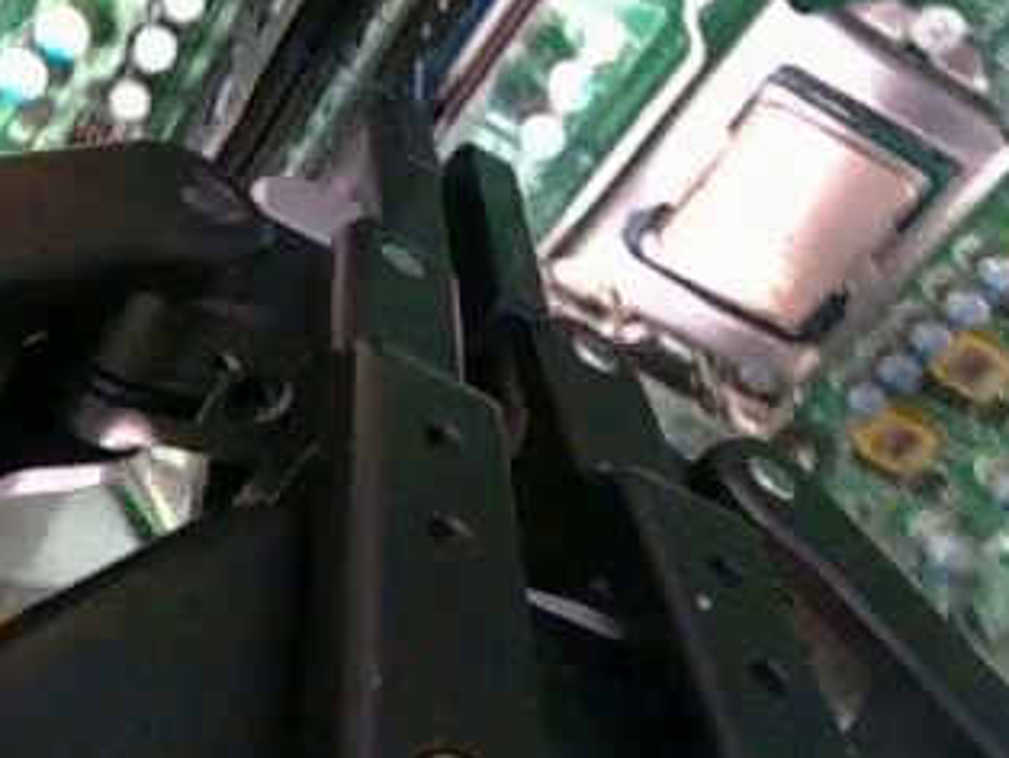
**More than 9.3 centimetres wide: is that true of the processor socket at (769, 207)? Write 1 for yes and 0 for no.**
0

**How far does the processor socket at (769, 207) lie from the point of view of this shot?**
19.3 centimetres.

